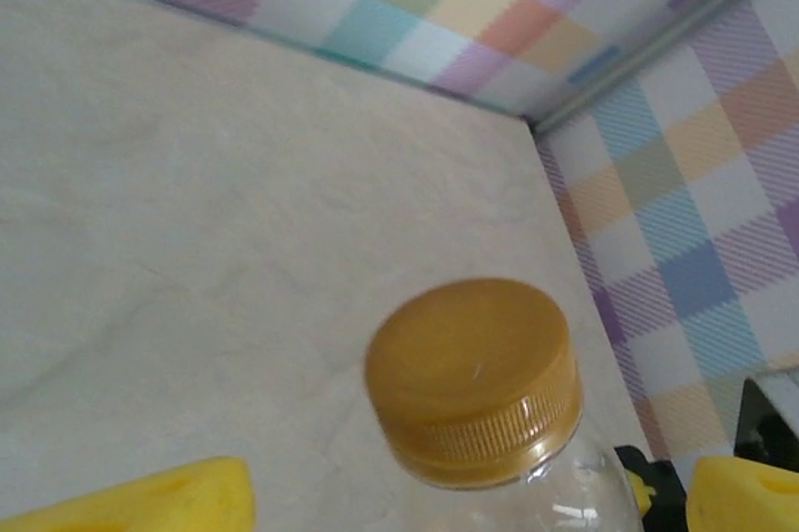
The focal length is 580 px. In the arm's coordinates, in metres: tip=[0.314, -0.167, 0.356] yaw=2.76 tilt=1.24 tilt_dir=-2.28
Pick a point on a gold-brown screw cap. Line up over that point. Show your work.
Gold-brown screw cap: at (472, 383)
Where the gripper would land: (449, 494)
Gap right in the picture ≈ -0.004 m
Gap up in the picture ≈ 0.016 m
Picture right, in the arm's axes = (cos(yaw), sin(yaw)) = (cos(2.76), sin(2.76)) = (-0.928, 0.372)
Picture up, in the arm's axes = (-sin(yaw), cos(yaw)) = (-0.372, -0.928)
Move = gap right · picture right + gap up · picture up = -0.004 · (-0.928, 0.372) + 0.016 · (-0.372, -0.928) = (-0.002, -0.016) m
Target = tip + move = (0.314, -0.167) + (-0.002, -0.016) = (0.312, -0.183) m
Distance to move = √((-0.002)² + (-0.016)²) = 0.016 m
Lined up already (within 0.02 m)? 0.016 < 0.02, so yes
